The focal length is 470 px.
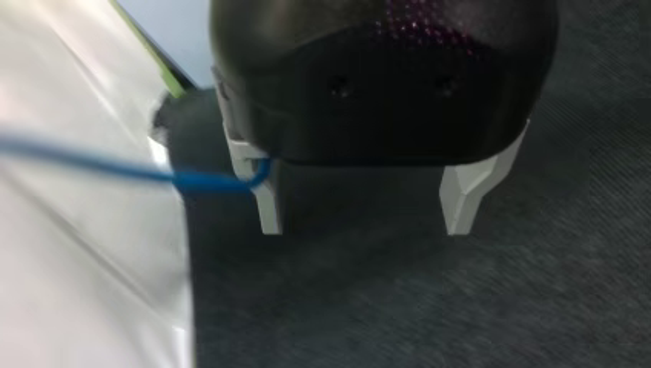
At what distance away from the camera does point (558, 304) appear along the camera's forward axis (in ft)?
1.206

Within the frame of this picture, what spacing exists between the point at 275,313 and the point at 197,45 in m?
0.583

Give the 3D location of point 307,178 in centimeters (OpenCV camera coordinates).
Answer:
(-3.3, -2.9, 66.4)

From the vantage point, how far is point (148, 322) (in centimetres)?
50.3

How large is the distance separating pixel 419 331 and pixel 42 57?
488 millimetres

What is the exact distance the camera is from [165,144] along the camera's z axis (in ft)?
2.409

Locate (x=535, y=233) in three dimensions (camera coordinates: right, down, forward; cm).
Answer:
(18.8, 3.2, 43.2)

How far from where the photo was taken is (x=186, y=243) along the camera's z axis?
0.653 metres

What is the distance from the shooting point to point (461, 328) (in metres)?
0.406

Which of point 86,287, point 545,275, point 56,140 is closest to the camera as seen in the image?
point 545,275

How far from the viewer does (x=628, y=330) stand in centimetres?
32.1

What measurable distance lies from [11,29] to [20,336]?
0.312m

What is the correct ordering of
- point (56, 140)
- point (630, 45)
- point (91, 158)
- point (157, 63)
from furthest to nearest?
point (157, 63)
point (630, 45)
point (91, 158)
point (56, 140)

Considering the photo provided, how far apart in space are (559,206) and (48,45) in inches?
22.28

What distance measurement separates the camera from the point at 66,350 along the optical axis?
382 millimetres

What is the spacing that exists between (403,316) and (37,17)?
20.14 inches

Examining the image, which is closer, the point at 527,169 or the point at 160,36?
the point at 527,169

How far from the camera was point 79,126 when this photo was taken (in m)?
0.532

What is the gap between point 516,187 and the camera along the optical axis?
486 mm

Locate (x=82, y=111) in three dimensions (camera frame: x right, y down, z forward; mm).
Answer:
(-293, -103, 551)

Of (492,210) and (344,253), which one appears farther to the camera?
(344,253)

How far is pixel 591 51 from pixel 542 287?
0.357 m

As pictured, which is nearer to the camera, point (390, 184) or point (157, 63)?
point (390, 184)
